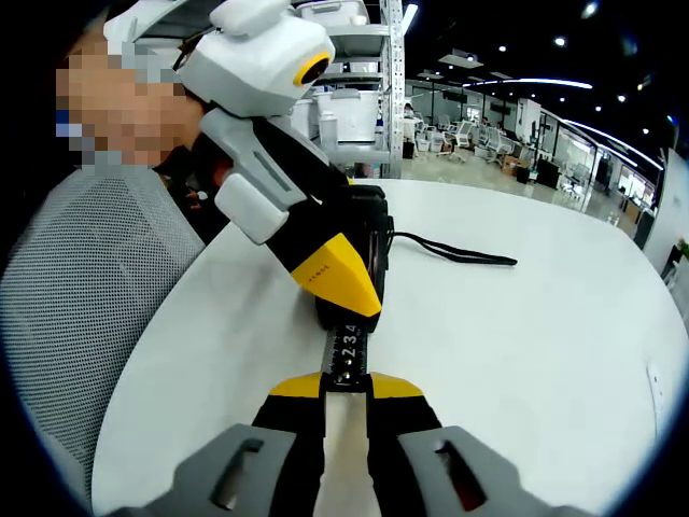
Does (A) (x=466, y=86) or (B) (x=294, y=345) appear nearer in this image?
(B) (x=294, y=345)

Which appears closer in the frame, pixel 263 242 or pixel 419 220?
pixel 263 242

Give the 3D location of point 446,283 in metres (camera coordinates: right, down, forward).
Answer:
(0.087, 0.016, 0.191)

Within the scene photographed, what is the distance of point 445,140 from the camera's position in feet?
11.856

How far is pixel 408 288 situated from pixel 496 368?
100mm

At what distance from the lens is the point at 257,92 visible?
0.087 metres

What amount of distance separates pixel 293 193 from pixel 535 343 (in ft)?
0.677

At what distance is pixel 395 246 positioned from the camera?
0.783ft

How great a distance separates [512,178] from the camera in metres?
3.168

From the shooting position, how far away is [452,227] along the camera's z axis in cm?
26.9

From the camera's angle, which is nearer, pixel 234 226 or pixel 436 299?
pixel 436 299

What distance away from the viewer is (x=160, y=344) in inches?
5.49

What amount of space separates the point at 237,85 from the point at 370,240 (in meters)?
0.113

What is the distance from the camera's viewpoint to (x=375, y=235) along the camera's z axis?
0.409 ft

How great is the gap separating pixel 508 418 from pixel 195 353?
8.85 inches

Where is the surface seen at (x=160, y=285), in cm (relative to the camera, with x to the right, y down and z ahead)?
(-22.4, 2.3, 20.5)

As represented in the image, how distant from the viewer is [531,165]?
3.027 meters

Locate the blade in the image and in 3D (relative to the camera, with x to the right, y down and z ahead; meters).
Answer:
(347,347), at (-0.001, 0.050, 0.135)
